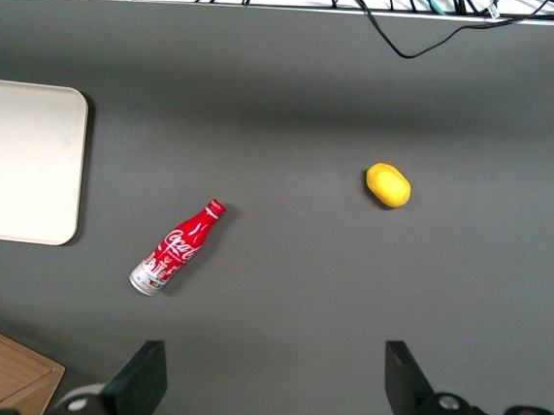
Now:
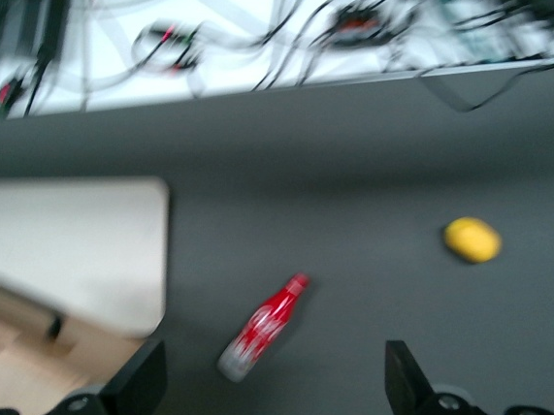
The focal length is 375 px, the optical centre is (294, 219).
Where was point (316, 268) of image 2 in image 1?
[238, 197]
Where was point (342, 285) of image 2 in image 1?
[261, 216]
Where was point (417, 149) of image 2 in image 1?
[353, 90]
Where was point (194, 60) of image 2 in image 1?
out of view
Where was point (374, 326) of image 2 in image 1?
[288, 258]
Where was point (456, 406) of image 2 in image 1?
on the gripper
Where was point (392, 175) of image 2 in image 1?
[324, 112]
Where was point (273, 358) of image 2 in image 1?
[186, 280]
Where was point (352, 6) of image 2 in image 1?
out of view
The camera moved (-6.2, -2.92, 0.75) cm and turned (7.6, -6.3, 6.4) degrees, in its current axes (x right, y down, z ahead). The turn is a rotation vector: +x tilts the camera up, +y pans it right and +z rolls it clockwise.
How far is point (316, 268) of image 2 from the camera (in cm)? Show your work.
In image 1: (238, 197)
Lens distortion: small
Without the rotation = (238, 197) rotated by (-7.6, 6.3, -6.4) degrees = (280, 251)
Shift in x = 280 - 316 = -36 px
Pixels from centre = 280 - 294 = -14 px
Depth = (focal length * move right - pixels from centre * move ahead) / shift = (375 * (-6.2) - (-14) * 0.75) / (-36) = (-2325 - (-10.5)) / (-36) = -2314.5 / (-36) = 64.3 cm
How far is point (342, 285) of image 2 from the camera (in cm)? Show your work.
In image 1: (261, 216)
Lens distortion: small
Without the rotation = (261, 216) rotated by (-7.6, 6.3, -6.4) degrees = (305, 267)
Shift in x = 305 - 342 = -37 px
Pixels from centre = 305 - 294 = 11 px
Depth = (focal length * move right - pixels from centre * move ahead) / shift = (375 * (-6.2) - 11 * 0.75) / (-37) = (-2325 - 8.25) / (-37) = -2333.25 / (-37) = 63.1 cm
